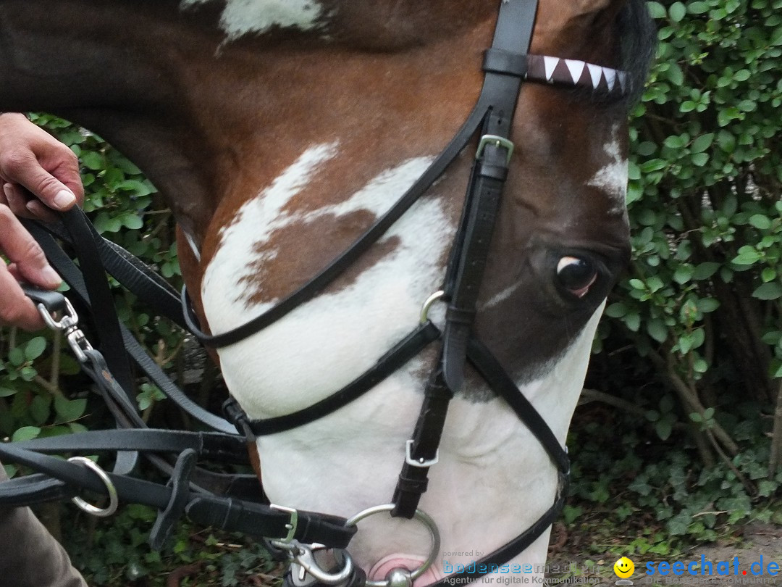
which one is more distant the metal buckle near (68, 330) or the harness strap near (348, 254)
The farther one is the metal buckle.
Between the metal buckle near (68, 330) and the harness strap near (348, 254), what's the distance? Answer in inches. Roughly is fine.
About 11 in apart.
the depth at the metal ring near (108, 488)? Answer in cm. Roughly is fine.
About 91 cm.
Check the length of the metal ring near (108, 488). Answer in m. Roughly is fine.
My estimate is 0.05 m.
